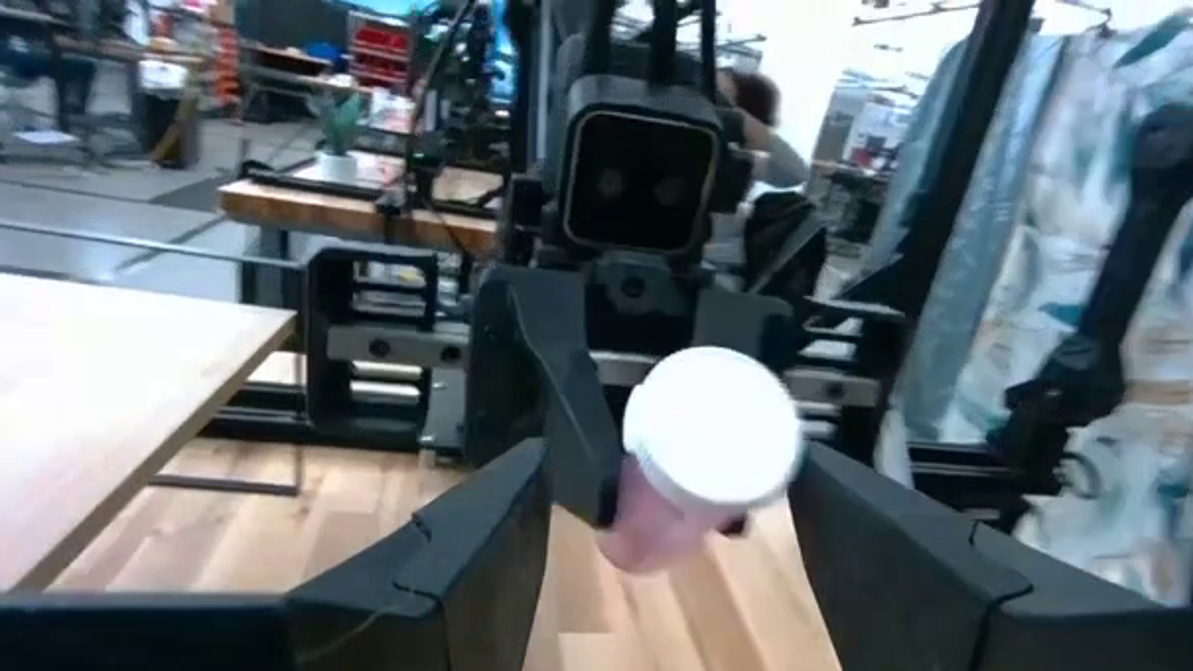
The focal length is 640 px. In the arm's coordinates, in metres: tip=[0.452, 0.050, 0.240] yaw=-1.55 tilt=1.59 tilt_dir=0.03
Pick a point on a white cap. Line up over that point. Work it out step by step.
White cap: pixel (714, 427)
Spot straight below the gripper: (684, 471)
Offset right in the image ~ 0.002 m
Offset up in the image ~ -0.008 m (as if seen from straight overhead; perspective puts the point's pixel above the landing spot)
Image right, in the arm's axes = (cos(yaw), sin(yaw)) = (cos(-1.55), sin(-1.55)) = (0.021, -1.000)
Image up, in the arm's axes = (-sin(yaw), cos(yaw)) = (1.000, 0.021)
Move = offset right * image right + offset up * image up = 0.002 * (0.021, -1.000) + (-0.008) * (1.000, 0.021) = (-0.008, -0.002) m
Goal = tip + move = (0.452, 0.050) + (-0.008, -0.002) = (0.444, 0.048) m
Length of the move = sqrt((-0.008)**2 + (-0.002)**2) = 0.008 m
Already lined up (within 0.02 m)? 0.008 < 0.02, so yes
